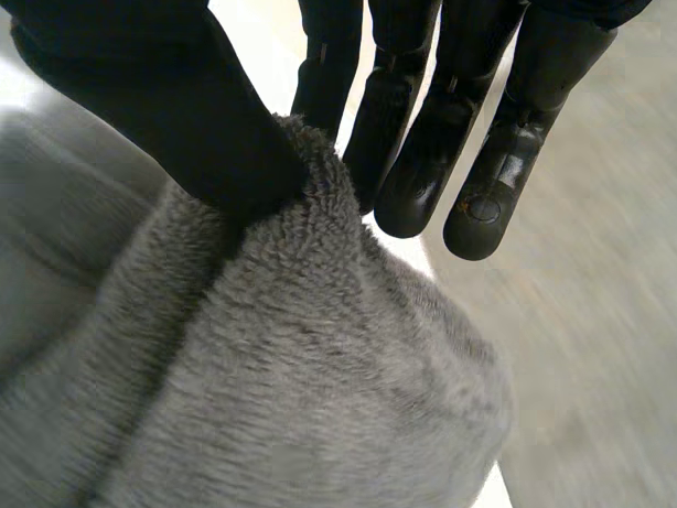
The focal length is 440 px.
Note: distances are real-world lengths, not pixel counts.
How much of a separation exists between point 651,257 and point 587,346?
0.146 m

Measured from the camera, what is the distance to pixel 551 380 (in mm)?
590

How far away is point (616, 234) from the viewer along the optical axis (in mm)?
607

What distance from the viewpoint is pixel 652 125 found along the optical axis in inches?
24.87

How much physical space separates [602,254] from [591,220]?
0.054m

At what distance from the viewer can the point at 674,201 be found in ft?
1.908

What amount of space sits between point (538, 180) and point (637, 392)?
34.0 centimetres

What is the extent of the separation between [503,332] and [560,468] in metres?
0.188

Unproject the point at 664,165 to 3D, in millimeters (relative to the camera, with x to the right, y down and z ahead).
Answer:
(459, -124, 604)

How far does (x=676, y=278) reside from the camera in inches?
21.56

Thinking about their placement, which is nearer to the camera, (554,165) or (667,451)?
(667,451)

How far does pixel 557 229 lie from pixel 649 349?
8.04 inches

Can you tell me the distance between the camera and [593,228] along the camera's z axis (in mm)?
627

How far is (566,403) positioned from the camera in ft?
1.871

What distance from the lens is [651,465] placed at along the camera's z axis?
0.501 m

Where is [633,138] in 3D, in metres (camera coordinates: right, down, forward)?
(0.441, -0.173, 0.641)

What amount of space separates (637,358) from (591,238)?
175 mm

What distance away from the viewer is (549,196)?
0.681 meters

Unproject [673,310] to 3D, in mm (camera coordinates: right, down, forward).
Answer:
(419, 70, 539)
